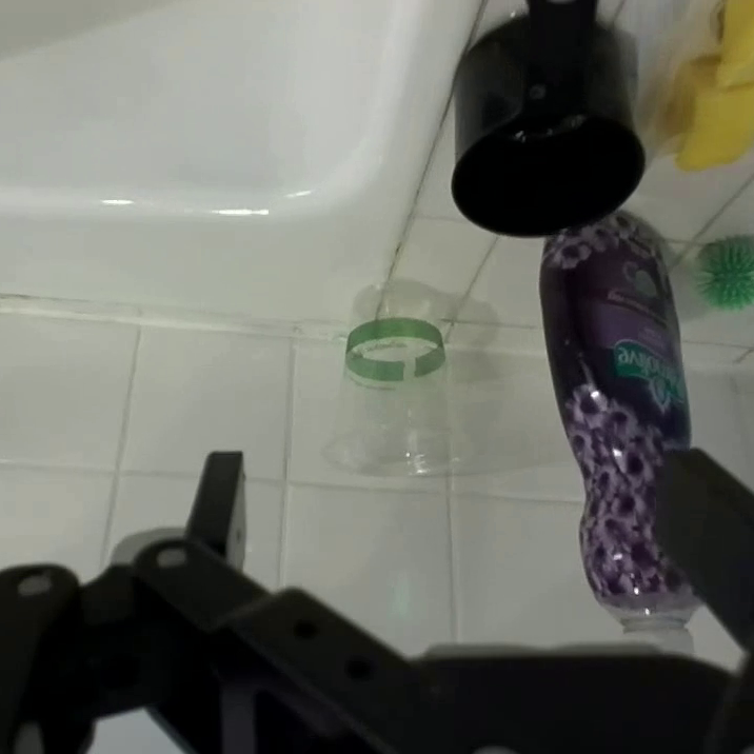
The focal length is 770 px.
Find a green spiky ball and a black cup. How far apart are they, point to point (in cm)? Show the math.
Green spiky ball: at (735, 276), depth: about 42.8 cm
Black cup: at (548, 173), depth: about 34.6 cm
Difference across the image: about 13.4 cm
Depth difference = 42.8 - 34.6 = 8.2 cm
Distance = sqrt(difference across the image^2 + depth difference^2) = sqrt(13.4^2 + 8.2^2) = 15.7 cm
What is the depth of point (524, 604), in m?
0.49
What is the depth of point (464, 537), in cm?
50.6
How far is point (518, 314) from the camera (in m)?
0.52
